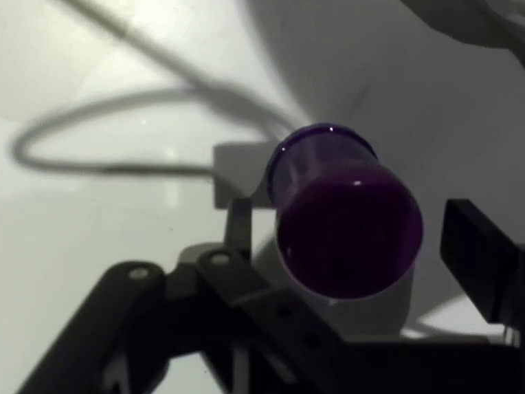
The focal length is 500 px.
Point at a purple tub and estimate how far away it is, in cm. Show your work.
Pixel: (345, 219)
Endpoints: (277, 248), (396, 177)
Span in pixels = √((396 − 277)² + (248 − 177)²) = 139 px
Physical span ≈ 4.1 cm
Depth = focal length × physical span ÷ span in pixels = 500 × 4.1 ÷ 139 = 14.7 cm
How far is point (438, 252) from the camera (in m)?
0.217
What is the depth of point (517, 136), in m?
0.201
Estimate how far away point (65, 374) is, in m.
0.085
